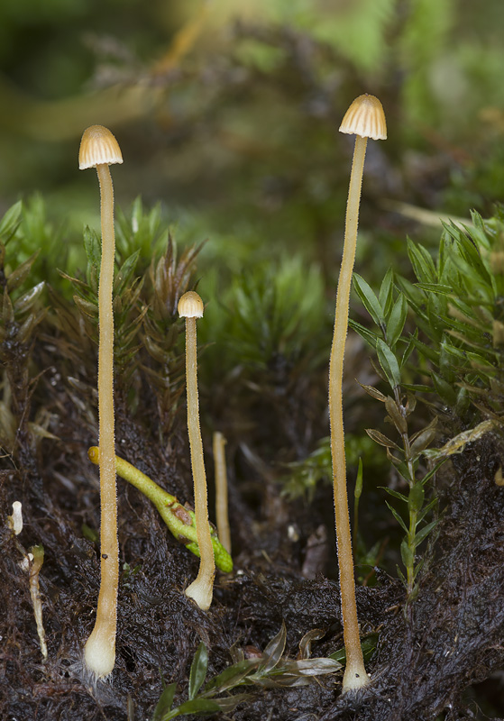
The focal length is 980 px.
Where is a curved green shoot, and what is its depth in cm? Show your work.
Location: (169, 510)
Edges: (91, 447), (232, 568)
Apparent size = sqrt((232 - 91)**2 + (568 - 447)**2) = 186 px
Actual size ~ 2.2 cm
Distance from the camera = focal length * actual size / apparent size = 980 * 2.2 / 186 = 11.6 cm
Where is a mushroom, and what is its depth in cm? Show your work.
Location: (361, 126)
Edges: (343, 689), (356, 99)
Apparent size = sqrt((356 - 343)**2 + (689 - 99)**2) = 590 px
Actual size ~ 6.4 cm
Distance from the camera = focal length * actual size / apparent size = 980 * 6.4 / 590 = 10.6 cm
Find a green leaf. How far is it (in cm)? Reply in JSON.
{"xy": [197, 670], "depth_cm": 10.4}
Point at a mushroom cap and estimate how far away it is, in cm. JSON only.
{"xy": [365, 118], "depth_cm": 10.2}
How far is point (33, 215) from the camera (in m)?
0.15
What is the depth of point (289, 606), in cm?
11.2
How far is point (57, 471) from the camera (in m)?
0.12
